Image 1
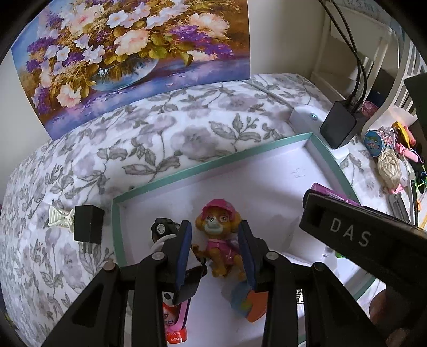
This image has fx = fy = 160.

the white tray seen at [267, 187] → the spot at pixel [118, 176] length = 0.213 m
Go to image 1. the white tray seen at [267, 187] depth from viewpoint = 0.197 m
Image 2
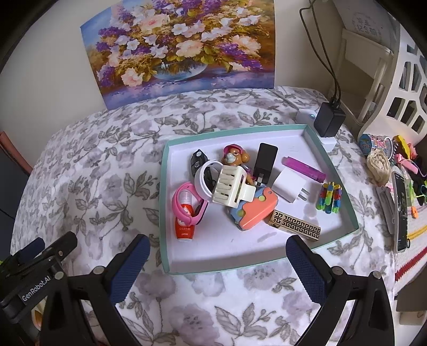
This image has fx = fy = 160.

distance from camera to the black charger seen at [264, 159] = 0.234 m
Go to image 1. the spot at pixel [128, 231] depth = 0.181 m
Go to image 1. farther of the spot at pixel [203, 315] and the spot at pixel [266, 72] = the spot at pixel [266, 72]
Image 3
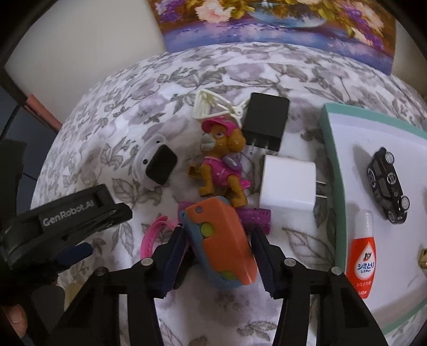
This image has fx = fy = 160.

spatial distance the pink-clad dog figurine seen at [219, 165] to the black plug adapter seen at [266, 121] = 0.060 m
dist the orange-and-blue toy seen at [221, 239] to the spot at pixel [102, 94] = 0.529 m
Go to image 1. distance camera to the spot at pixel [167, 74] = 0.285 m
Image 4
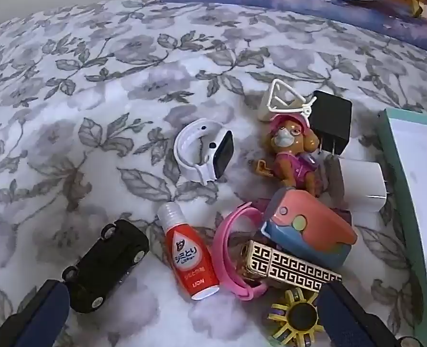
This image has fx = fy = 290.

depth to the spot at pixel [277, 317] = 0.152 m
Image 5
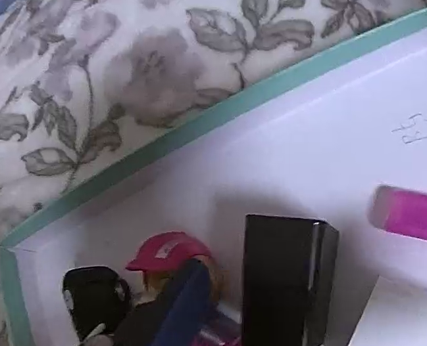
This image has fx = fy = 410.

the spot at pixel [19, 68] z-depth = 0.313 m
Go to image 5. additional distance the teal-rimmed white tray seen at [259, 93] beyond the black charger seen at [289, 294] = 0.045 m
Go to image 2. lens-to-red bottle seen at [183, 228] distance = 0.215 m
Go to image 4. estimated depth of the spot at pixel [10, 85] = 0.353 m
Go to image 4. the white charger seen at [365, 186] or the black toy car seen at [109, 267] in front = the black toy car
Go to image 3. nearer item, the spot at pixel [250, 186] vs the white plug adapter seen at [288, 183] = the white plug adapter seen at [288, 183]
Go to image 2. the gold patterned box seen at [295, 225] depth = 0.206 m
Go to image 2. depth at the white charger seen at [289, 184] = 0.226 m
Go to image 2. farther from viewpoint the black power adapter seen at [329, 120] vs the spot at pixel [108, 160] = the spot at pixel [108, 160]
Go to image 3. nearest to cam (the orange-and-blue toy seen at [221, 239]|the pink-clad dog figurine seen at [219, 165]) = the orange-and-blue toy
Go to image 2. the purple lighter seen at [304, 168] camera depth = 0.256 m
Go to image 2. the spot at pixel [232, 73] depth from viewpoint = 0.391 m
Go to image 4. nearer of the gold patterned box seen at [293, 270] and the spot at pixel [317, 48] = the gold patterned box seen at [293, 270]
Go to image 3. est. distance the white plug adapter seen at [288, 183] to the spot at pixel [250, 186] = 0.040 m
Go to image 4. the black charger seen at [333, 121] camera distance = 0.254 m
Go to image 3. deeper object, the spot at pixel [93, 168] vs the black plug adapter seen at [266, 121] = the spot at pixel [93, 168]
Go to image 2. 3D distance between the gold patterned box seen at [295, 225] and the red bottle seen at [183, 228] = 0.155 m
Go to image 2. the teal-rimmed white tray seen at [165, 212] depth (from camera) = 0.237 m
